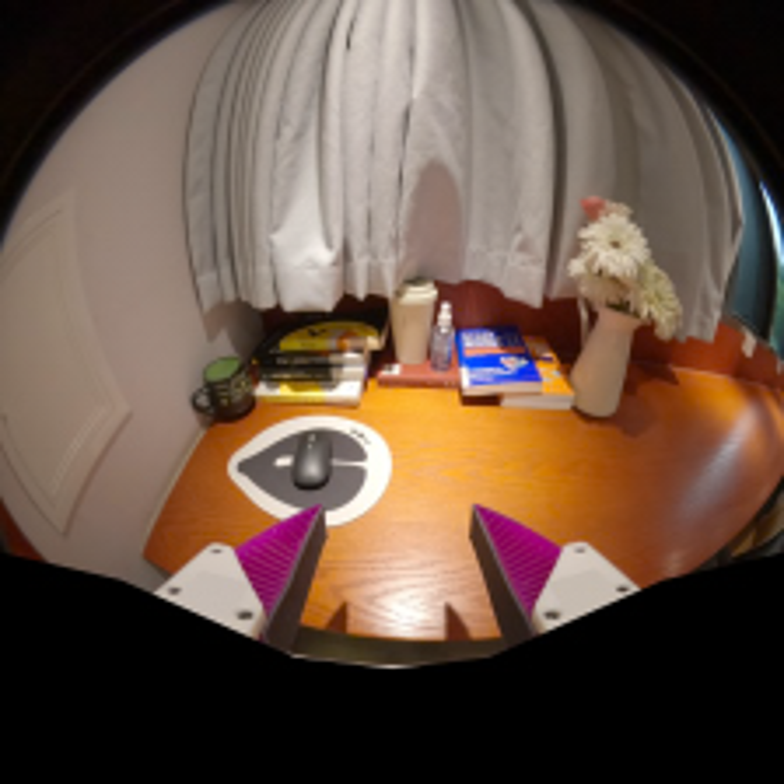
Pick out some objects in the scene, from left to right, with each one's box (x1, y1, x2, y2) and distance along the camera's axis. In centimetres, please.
- dark green mug: [192, 357, 256, 420], 49.2 cm
- white and gray mouse pad: [228, 416, 392, 525], 44.0 cm
- black computer mouse: [290, 430, 332, 490], 43.3 cm
- red book: [378, 354, 458, 388], 58.8 cm
- beige tumbler: [392, 280, 438, 364], 51.8 cm
- clear spray bottle: [430, 301, 455, 371], 54.3 cm
- blue book: [455, 326, 542, 396], 56.8 cm
- orange book: [500, 336, 574, 410], 51.2 cm
- white flower: [567, 256, 588, 280], 39.0 cm
- white flower vase: [570, 308, 640, 416], 46.4 cm
- white flower: [578, 214, 651, 280], 30.9 cm
- white flower: [578, 273, 626, 308], 36.6 cm

